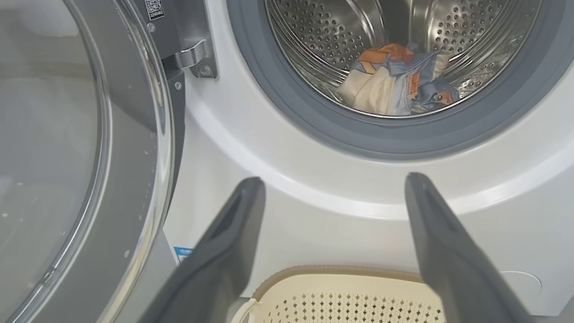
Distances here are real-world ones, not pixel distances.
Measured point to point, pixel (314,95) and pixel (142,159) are 23 cm apart.
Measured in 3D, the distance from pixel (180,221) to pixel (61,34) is 31 cm.
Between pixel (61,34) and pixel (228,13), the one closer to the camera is pixel (61,34).
